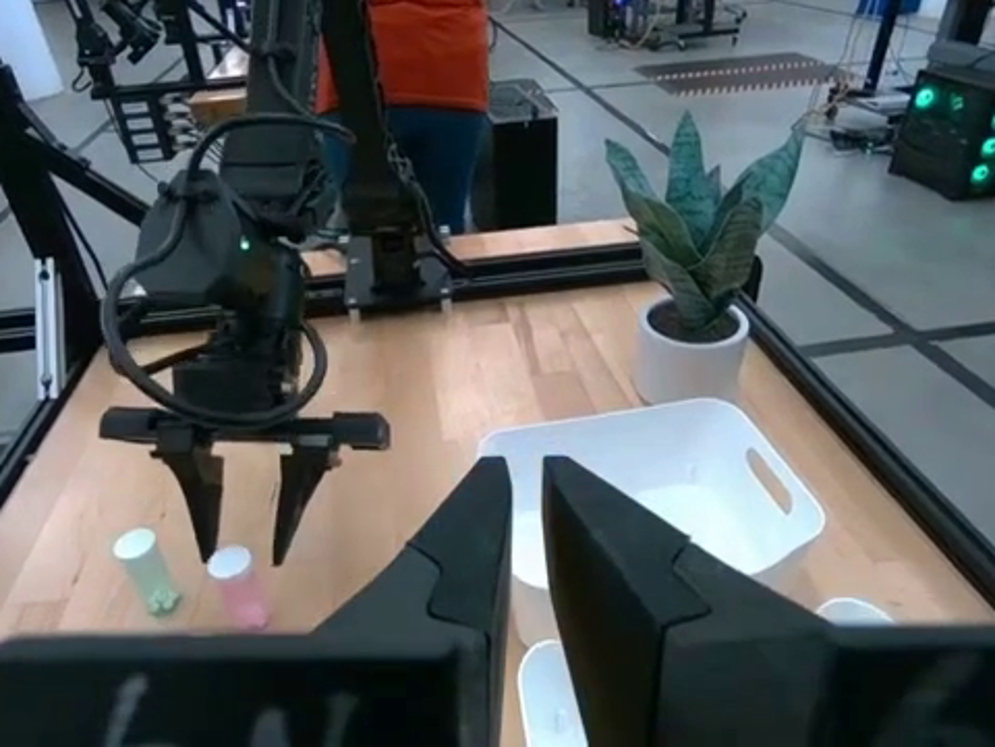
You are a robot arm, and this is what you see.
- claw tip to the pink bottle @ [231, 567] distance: 361 millimetres.
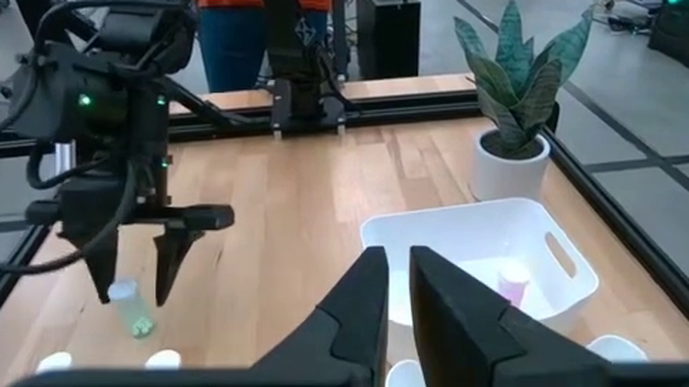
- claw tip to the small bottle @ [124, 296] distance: 400 millimetres.
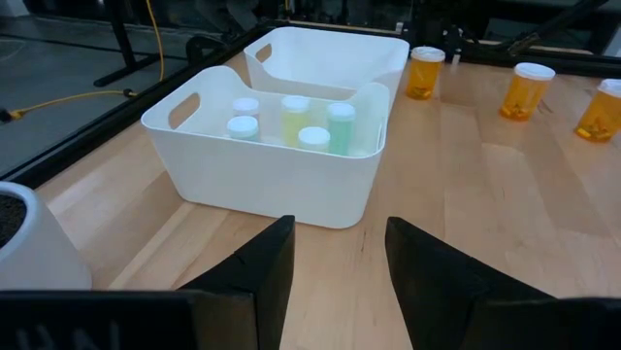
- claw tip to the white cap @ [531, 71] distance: 423 millimetres.
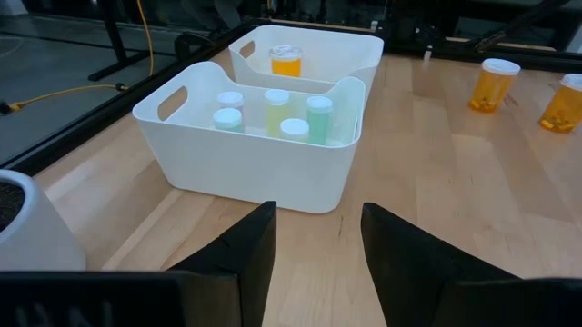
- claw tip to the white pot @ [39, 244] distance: 174 millimetres.
